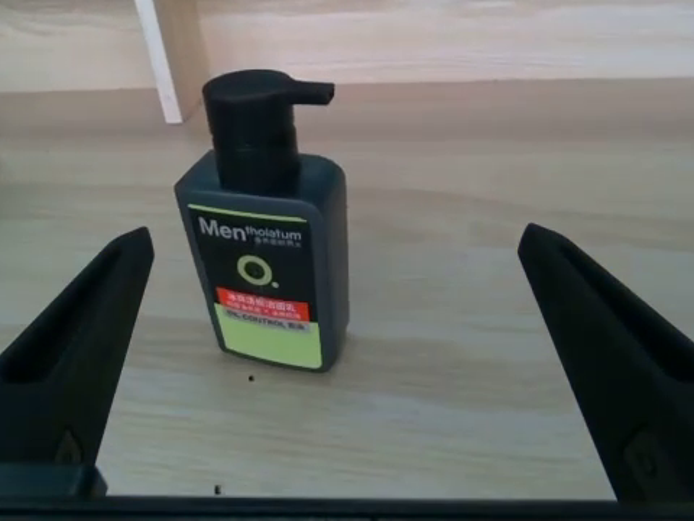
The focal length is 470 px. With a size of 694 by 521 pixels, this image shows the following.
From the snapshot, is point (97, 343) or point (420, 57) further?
point (420, 57)

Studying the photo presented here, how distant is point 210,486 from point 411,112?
39.1 cm

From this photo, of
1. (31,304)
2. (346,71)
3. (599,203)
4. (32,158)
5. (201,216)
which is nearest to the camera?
(201,216)

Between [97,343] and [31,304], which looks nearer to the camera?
[97,343]

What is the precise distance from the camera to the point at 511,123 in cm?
44.6

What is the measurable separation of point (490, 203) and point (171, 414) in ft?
0.835

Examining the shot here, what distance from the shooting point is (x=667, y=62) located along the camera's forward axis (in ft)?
1.644

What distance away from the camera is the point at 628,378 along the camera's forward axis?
0.085m

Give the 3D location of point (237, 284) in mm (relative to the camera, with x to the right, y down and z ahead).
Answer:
(-49, 11, 205)

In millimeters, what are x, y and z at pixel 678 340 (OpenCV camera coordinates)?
(57, 14, 87)

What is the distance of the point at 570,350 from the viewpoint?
0.333 ft

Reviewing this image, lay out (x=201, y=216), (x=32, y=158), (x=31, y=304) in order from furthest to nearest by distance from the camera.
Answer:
(x=32, y=158) > (x=31, y=304) > (x=201, y=216)

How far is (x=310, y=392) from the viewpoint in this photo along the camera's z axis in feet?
0.755

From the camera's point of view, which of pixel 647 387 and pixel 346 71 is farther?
pixel 346 71

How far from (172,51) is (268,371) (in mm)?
366

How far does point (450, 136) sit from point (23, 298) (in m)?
0.360

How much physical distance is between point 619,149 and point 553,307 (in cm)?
35.7

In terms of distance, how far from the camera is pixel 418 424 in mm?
217

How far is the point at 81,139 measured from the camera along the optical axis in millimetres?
467

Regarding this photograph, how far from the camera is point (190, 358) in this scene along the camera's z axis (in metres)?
0.248

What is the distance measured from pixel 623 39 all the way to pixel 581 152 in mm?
176

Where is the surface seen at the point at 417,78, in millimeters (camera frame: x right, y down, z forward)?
(76, -202, 533)

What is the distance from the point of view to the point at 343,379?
23.6 centimetres
